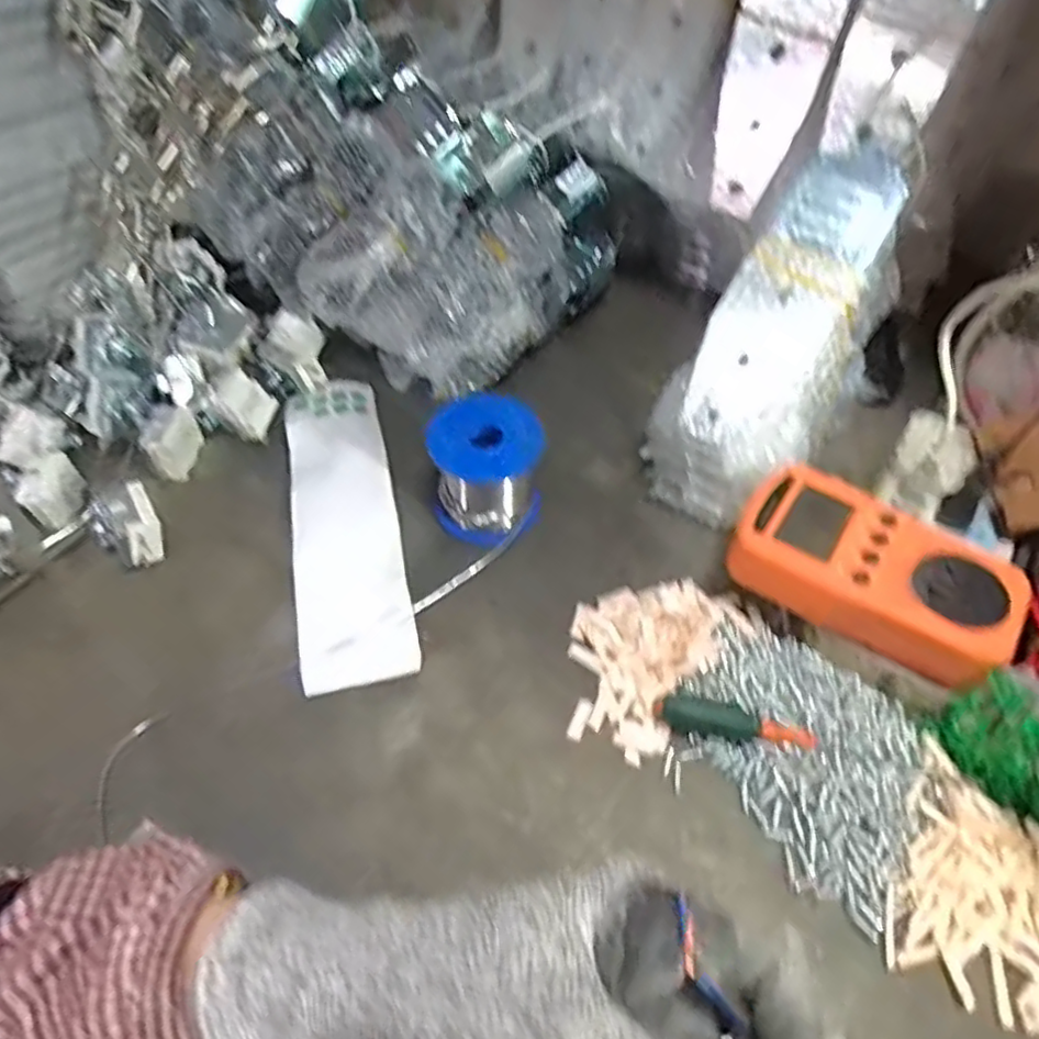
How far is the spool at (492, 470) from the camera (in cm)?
41.7
